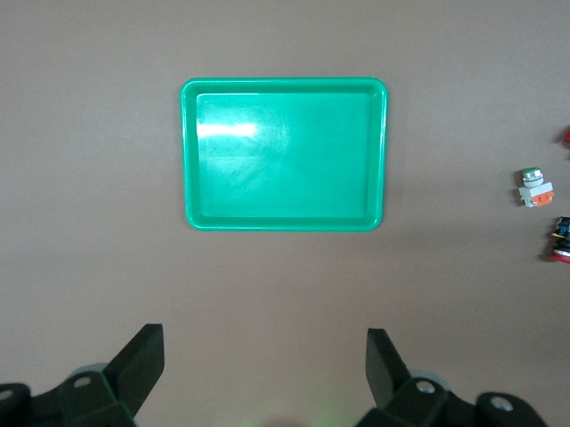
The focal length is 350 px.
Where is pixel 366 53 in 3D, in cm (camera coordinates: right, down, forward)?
(12.9, -26.9, 56.4)

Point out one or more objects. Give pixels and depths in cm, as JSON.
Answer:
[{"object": "green tray", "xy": [285, 157], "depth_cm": 59.7}]

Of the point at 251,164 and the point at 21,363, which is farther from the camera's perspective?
the point at 21,363

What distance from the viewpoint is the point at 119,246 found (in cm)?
63.3

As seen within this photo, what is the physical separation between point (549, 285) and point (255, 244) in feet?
1.807

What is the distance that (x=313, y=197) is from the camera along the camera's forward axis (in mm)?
610

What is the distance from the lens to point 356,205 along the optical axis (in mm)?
610

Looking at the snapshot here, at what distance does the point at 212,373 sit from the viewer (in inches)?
26.72

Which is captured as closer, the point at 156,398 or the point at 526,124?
the point at 526,124

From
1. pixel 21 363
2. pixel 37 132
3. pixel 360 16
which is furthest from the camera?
pixel 21 363

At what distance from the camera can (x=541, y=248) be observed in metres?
0.622

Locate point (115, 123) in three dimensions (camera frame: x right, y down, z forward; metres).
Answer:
(-0.297, -0.163, 0.591)

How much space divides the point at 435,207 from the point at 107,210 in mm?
589

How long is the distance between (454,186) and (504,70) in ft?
0.665

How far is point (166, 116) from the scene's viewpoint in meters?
0.588

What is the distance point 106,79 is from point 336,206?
0.448 m

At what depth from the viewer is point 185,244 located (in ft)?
2.066

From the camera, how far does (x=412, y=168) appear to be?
0.598 meters
